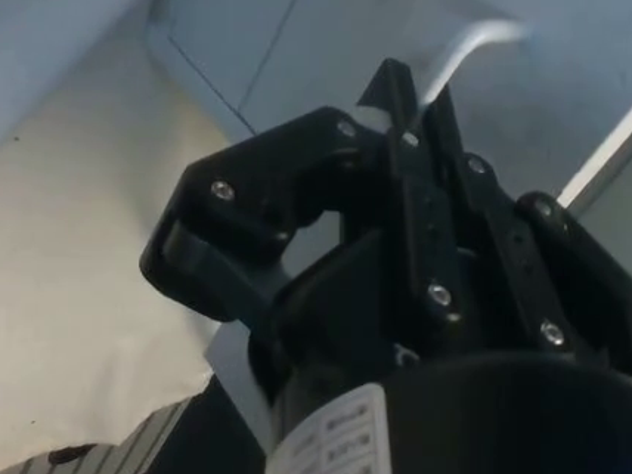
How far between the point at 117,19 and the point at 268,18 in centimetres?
9.1

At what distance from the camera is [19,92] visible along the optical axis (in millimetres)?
514

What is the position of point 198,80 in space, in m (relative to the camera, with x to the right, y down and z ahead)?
(-0.071, -0.095, 0.543)

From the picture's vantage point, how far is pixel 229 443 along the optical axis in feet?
3.954

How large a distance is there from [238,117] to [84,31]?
0.328ft

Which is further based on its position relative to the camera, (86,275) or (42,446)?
(42,446)

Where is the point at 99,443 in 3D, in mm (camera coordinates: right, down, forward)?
(-246, 235, 1016)

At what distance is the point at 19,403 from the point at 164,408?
0.261 meters

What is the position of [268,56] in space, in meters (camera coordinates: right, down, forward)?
(-0.027, -0.101, 0.501)

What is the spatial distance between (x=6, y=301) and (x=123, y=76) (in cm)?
22.1

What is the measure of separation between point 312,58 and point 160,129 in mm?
199

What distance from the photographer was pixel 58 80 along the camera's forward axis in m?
0.519

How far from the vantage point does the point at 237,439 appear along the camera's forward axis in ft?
4.009

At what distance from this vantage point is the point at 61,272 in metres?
0.707

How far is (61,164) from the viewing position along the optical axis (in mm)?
610

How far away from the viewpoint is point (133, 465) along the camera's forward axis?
1133 mm

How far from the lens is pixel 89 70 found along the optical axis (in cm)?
55.9

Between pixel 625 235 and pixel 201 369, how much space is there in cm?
70.9

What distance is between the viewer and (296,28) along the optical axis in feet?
1.585
